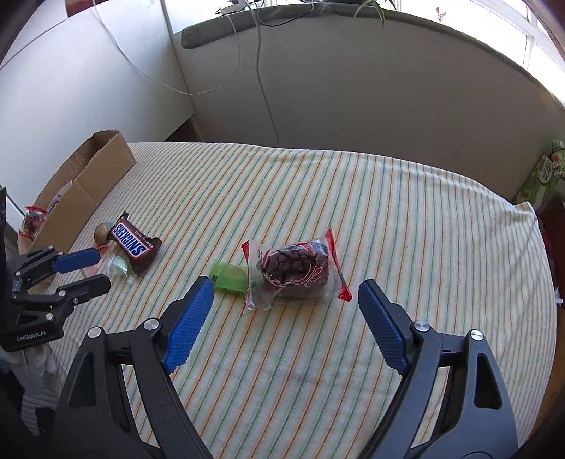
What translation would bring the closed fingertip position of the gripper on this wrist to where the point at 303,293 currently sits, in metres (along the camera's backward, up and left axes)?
(-0.005, -0.009, -0.012)

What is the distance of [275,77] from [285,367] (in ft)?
1.903

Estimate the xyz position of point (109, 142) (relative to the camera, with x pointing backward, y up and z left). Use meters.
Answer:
(-0.223, 0.116, 0.250)

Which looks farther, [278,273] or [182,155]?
[182,155]

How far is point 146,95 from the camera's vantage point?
0.445m

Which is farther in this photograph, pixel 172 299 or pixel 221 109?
pixel 221 109

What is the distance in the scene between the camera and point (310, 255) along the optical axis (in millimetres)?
125

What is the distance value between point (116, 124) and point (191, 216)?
18.21 inches

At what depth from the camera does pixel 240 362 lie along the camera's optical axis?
0.397 ft

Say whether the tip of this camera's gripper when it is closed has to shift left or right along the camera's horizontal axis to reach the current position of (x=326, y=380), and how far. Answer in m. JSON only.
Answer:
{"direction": "right", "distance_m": 0.025}

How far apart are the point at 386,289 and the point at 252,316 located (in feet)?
0.317

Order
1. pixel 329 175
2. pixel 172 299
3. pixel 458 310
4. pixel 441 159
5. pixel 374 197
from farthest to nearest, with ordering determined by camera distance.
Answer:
pixel 441 159 > pixel 329 175 > pixel 374 197 > pixel 172 299 > pixel 458 310

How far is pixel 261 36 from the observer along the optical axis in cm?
38.0

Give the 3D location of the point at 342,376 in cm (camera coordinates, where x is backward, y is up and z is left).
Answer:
(-10.7, -9.6, -3.7)

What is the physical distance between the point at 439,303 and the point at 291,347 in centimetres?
11.2

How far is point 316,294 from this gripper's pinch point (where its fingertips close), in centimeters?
2.5

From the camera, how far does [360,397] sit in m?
0.096

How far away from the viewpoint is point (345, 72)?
15.72 inches

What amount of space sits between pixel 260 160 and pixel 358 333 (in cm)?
19.4

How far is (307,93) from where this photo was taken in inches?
18.72

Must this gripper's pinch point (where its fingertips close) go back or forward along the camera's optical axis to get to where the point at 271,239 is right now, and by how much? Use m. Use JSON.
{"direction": "forward", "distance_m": 0.047}

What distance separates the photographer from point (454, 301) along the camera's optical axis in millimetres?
119

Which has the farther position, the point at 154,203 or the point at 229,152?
the point at 229,152

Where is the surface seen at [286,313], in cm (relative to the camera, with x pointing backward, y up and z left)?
(-13.9, -6.2, -0.2)

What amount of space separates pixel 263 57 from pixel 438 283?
571 millimetres

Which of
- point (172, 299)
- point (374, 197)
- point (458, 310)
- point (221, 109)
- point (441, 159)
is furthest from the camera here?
point (221, 109)

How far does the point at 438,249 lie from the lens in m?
0.147
